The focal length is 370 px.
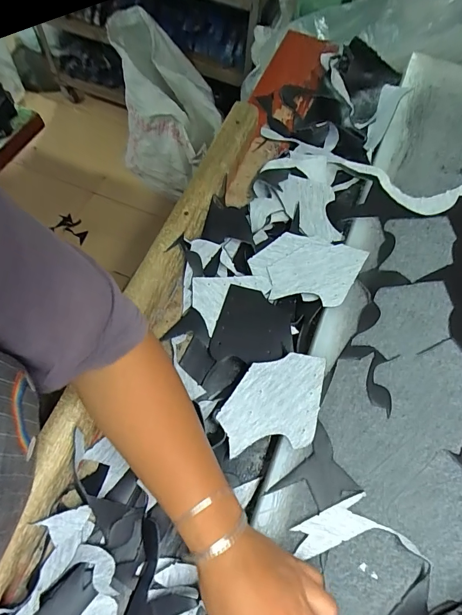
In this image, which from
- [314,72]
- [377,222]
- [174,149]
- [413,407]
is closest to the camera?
[413,407]

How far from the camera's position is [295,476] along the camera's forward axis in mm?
372

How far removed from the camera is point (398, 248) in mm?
518

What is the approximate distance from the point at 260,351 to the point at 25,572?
1.047 feet

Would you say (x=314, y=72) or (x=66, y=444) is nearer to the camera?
(x=66, y=444)

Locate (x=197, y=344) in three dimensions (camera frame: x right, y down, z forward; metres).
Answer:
(-0.041, 0.046, 0.455)

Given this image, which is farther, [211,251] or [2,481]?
[211,251]

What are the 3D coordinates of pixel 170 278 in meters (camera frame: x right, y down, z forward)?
(-0.076, -0.035, 0.474)

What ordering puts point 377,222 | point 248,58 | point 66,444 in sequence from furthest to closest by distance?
point 248,58 > point 377,222 > point 66,444

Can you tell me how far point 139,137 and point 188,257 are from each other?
1.148 metres

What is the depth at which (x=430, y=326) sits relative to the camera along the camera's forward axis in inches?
18.30

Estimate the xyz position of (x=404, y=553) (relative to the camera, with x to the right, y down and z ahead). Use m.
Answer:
(0.169, 0.241, 0.342)

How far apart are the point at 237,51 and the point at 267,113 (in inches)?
34.98

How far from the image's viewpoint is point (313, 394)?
15.66 inches

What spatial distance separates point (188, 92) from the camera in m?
1.397

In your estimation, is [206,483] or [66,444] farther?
[66,444]

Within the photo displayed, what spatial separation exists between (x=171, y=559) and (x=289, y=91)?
700mm

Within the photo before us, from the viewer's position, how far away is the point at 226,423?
0.405 m

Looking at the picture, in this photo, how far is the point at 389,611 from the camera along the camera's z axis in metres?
0.320

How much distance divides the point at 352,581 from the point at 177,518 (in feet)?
0.601

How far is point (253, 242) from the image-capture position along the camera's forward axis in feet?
1.658

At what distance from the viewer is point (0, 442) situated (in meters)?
0.220

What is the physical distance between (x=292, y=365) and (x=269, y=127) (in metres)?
0.414
